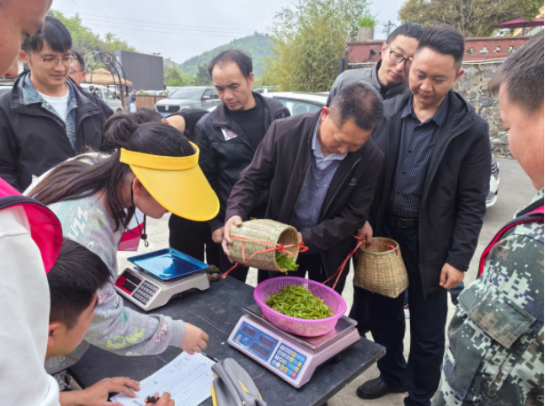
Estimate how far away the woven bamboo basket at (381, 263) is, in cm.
195.3
